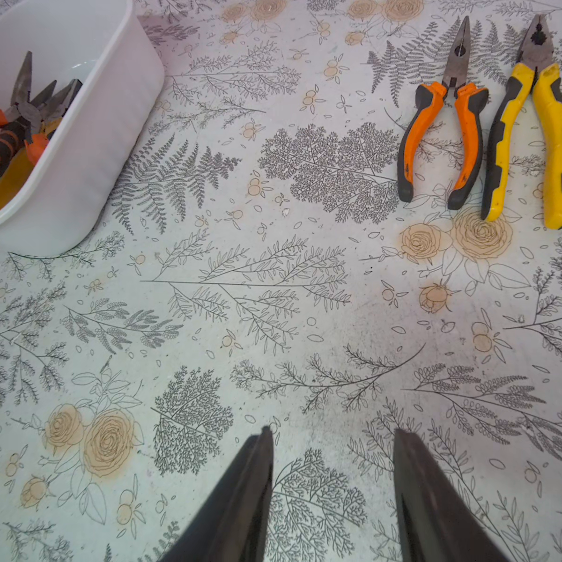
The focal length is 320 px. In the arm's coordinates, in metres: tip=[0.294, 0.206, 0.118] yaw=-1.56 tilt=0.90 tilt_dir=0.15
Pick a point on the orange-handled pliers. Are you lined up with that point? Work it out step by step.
Orange-handled pliers: pixel (471, 96)
Spot straight below the gripper: (358, 442)
Gap right in the picture ≈ 0.093 m
Gap up in the picture ≈ 0.218 m
Picture right, in the arm's axes = (cos(yaw), sin(yaw)) = (cos(-1.56), sin(-1.56)) = (0.011, -1.000)
Picture up, in the arm's axes = (-sin(yaw), cos(yaw)) = (1.000, 0.011)
Move = gap right · picture right + gap up · picture up = 0.093 · (0.011, -1.000) + 0.218 · (1.000, 0.011) = (0.219, -0.091) m
Target = tip + move = (0.294, 0.206) + (0.219, -0.091) = (0.513, 0.115) m
Distance to move = √(0.219² + (-0.091)²) = 0.237 m
Lined up (within 0.02 m)? 0.237 ≥ 0.02, so no
